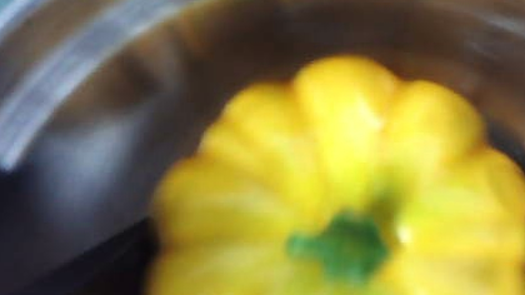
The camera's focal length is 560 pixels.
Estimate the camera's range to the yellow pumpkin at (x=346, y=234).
~9.0 centimetres.

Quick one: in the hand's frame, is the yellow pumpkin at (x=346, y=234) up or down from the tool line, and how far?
Up 2.0 centimetres.

